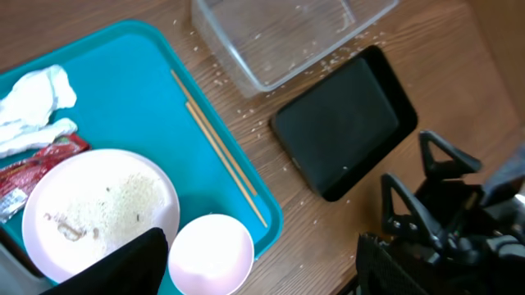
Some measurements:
Operator: How far back from the lens is the red-and-white wrapper at <37, 164> in inches? Digits only.
Robot: 13.1
Operator: Which way, and how far, should the hand shift sideways to be centered on the red-and-white wrapper at <37, 164> in inches? Digits only. Positive means right.
Robot: -11.2
